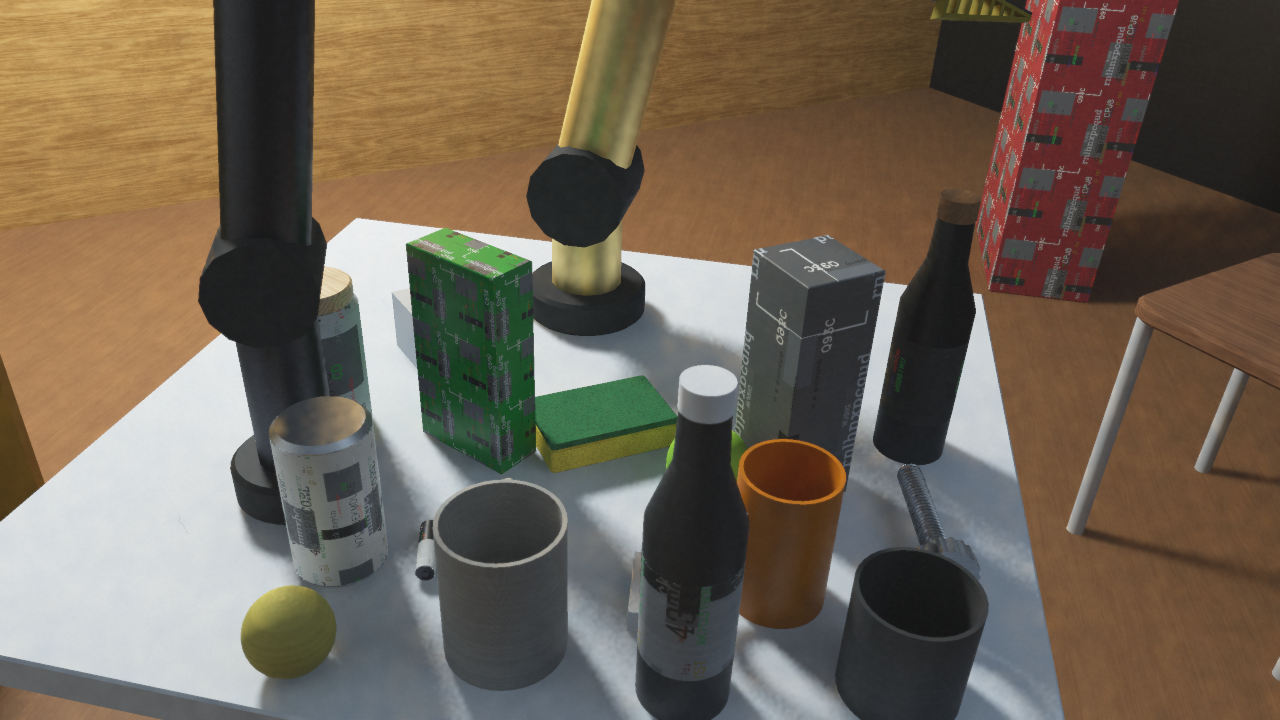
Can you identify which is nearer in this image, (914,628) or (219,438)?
(914,628)

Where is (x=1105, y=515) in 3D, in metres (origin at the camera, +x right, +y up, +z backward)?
(0.854, -0.285, -1.823)

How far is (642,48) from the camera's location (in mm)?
883

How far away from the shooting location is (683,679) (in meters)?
0.586

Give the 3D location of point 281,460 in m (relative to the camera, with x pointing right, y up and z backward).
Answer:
(-0.232, -0.065, -0.642)

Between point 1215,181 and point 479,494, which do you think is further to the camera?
point 1215,181

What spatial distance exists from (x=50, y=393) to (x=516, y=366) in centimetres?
168.0

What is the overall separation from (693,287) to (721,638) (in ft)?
1.940

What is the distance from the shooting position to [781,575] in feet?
2.143

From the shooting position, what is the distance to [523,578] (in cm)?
58.1

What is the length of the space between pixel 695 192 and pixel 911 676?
2.638m

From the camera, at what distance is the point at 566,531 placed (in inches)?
23.78

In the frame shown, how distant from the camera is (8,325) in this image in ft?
7.428

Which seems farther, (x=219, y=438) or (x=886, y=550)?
(x=219, y=438)

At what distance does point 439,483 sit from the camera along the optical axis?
0.800 meters

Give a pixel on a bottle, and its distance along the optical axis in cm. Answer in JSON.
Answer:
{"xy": [693, 559], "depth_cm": 53.7}

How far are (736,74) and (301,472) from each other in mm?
3324

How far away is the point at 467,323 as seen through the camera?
2.490ft
